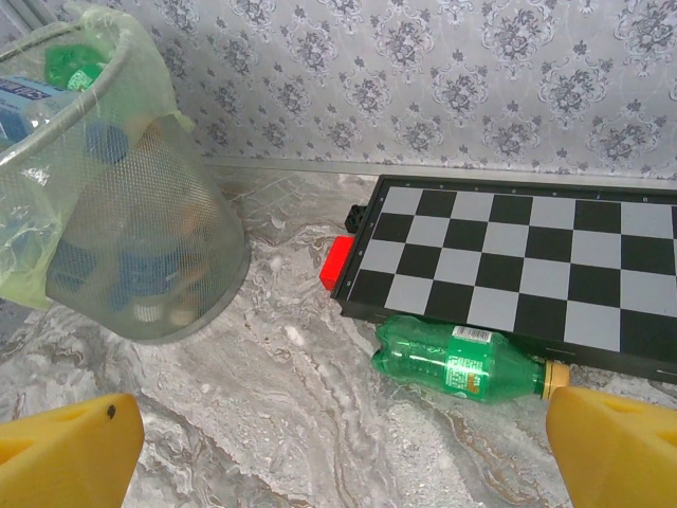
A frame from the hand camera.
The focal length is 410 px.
The answer for where the checkerboard at (563, 265) is vertically in the image relative to the yellow cap at (555, 370) is up.
From the green bottle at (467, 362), the jaws are off to the left as seen in the photo.
Vertical direction of the green bottle from the checkerboard at (563, 265) in the frame: down
In the image, the sideways direction toward the checkerboard at (563, 265) for the gripper is right.
To line the yellow cap at (555, 370) up with the gripper, the robot's other arm would have to move it in this image to the left.
